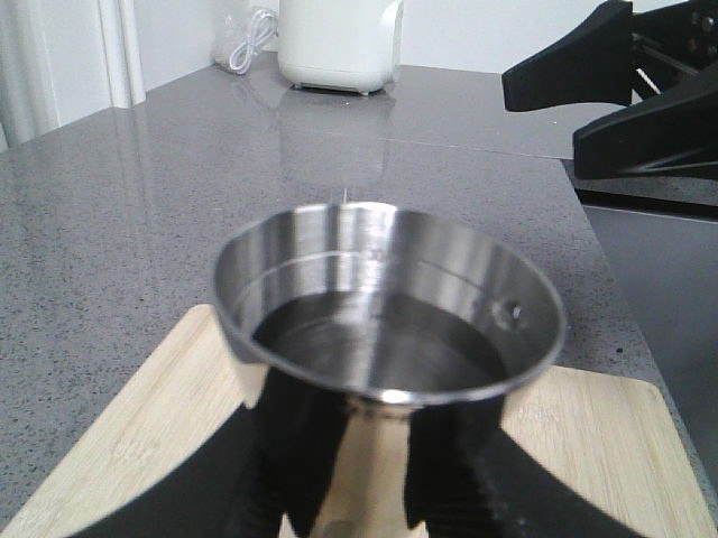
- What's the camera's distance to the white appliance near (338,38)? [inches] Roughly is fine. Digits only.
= 36
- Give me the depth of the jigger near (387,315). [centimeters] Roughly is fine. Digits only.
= 10
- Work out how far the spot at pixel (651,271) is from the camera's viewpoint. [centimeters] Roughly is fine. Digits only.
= 77
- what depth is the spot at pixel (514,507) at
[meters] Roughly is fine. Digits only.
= 0.07
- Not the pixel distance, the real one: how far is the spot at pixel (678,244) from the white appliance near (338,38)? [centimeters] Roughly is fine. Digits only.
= 59
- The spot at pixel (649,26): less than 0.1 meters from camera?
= no
